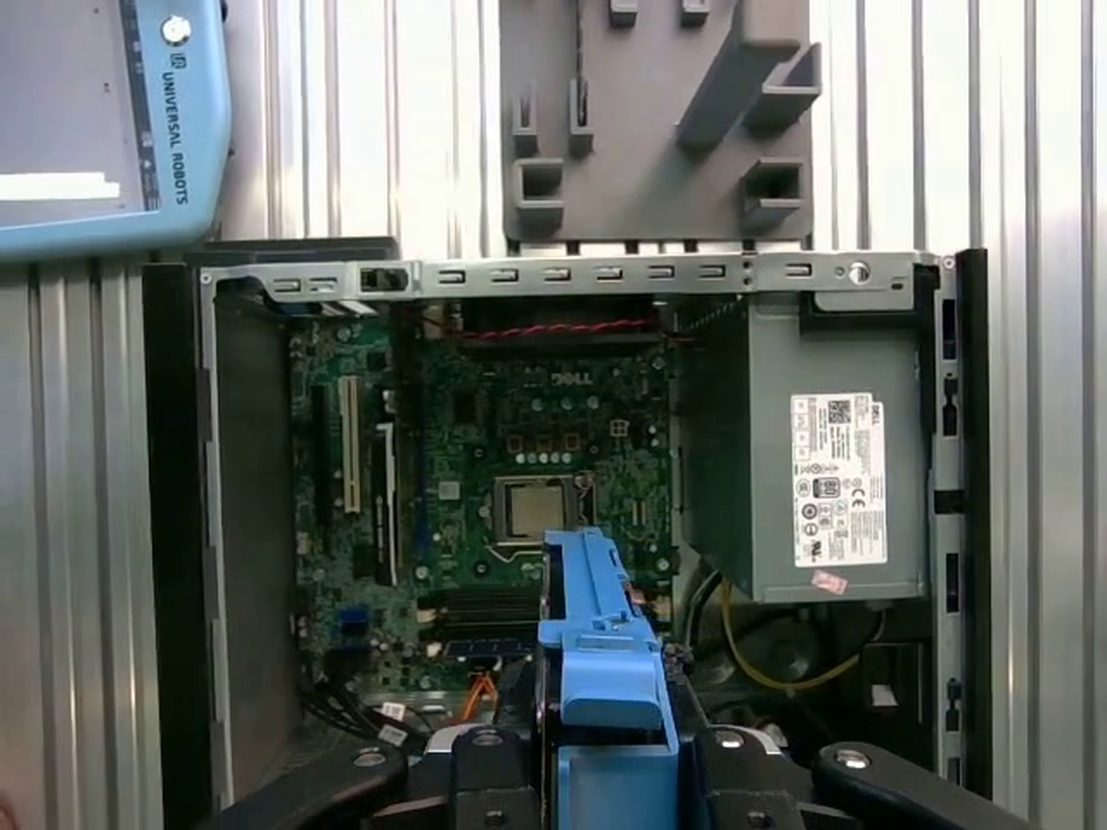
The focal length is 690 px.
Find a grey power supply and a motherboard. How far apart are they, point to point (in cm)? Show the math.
Grey power supply: pixel (813, 448), depth ≈ 30.6 cm
Motherboard: pixel (519, 448), depth ≈ 43.6 cm
Gap in the image plane ≈ 13.8 cm
Depth gap = 43.6 − 30.6 = 13.0 cm
Straight-line distance = √(gap in the image plane² + depth gap²) = √(13.8² + 13.0²) = 19.0 cm
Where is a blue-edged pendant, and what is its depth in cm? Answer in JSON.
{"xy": [106, 123], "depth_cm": 41.5}
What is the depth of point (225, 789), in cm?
29.1
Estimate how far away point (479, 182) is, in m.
0.453
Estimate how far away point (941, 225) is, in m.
0.465
